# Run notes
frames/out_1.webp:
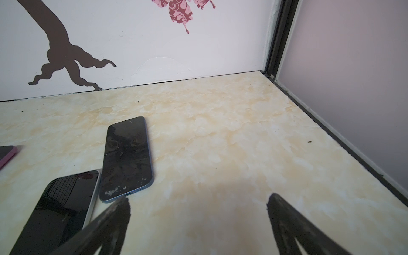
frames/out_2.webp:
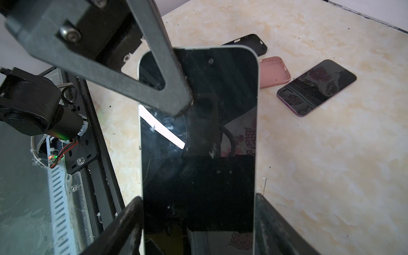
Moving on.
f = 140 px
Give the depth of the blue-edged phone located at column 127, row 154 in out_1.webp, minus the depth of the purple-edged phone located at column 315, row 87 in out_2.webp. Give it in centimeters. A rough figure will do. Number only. -7
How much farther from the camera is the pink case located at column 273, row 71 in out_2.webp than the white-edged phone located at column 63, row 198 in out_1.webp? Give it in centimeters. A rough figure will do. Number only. 15
